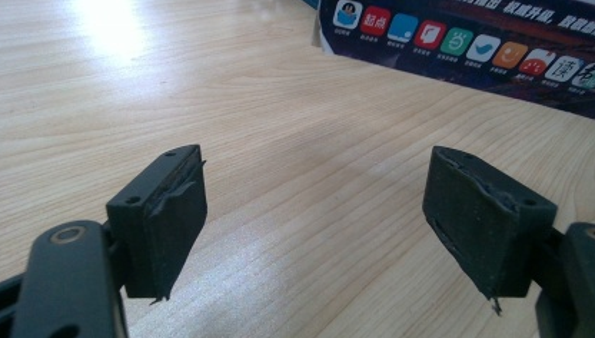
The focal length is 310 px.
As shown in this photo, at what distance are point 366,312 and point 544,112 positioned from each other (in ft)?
0.909

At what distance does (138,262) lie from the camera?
0.072m

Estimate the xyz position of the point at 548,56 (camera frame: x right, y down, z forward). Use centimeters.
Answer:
(12.1, -5.4, 15.0)

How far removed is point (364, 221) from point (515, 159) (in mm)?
150

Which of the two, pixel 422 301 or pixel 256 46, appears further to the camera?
pixel 256 46

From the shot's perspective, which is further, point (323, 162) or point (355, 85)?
point (355, 85)

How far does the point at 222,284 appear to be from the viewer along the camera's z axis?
148 millimetres

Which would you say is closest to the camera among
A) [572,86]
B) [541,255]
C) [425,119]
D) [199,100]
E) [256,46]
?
[541,255]

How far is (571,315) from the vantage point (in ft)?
0.202

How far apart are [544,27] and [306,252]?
0.510 ft

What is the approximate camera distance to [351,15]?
148 mm

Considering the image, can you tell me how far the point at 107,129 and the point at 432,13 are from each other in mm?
195

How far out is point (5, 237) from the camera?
144 millimetres

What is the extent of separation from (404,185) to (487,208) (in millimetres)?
131

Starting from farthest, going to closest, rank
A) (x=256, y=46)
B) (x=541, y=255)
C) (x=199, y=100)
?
(x=256, y=46) → (x=199, y=100) → (x=541, y=255)

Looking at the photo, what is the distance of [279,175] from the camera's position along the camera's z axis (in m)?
0.195

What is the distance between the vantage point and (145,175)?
0.269ft

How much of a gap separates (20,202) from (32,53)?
0.137m

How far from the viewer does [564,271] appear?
63 millimetres

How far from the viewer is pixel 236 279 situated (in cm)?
15.0

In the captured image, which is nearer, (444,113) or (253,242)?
(253,242)

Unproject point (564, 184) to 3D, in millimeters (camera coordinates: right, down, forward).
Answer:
(202, 11, 234)

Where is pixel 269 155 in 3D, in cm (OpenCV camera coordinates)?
(-1.8, -0.9, 20.4)
